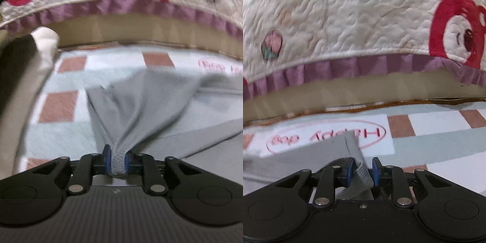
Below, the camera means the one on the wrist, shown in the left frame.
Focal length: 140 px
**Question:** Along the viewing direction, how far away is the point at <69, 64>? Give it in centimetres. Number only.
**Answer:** 28.4

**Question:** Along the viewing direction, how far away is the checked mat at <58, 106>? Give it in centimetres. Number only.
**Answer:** 21.6

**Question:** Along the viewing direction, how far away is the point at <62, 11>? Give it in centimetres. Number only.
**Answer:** 24.9

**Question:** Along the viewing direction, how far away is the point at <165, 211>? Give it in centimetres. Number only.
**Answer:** 4.8

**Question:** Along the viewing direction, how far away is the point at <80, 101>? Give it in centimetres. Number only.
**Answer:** 22.7

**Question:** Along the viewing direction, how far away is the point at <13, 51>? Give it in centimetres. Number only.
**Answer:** 14.5

